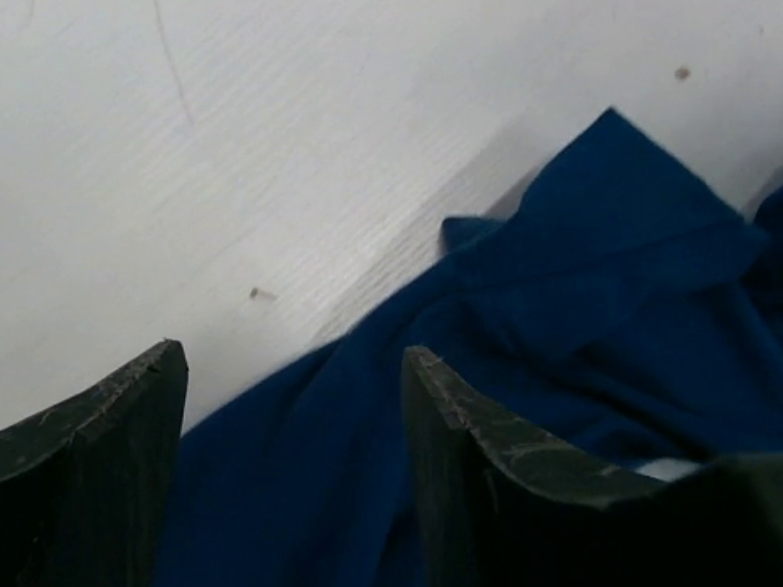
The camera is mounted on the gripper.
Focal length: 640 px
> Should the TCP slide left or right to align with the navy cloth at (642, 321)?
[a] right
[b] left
a
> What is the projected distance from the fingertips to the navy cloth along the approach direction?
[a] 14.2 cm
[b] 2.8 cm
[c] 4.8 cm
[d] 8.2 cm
c
